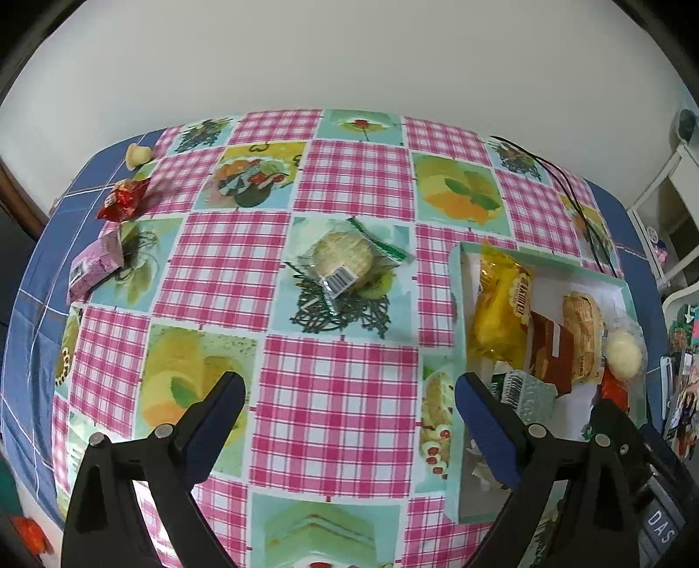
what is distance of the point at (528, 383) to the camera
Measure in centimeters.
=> about 15.5 cm
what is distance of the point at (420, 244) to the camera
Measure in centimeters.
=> about 24.8 cm
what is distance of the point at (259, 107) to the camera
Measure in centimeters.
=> about 33.0 cm
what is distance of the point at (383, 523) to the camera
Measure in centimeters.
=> about 15.3 cm
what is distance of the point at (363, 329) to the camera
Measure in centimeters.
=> about 21.5 cm
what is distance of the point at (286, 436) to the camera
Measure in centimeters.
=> about 17.9 cm
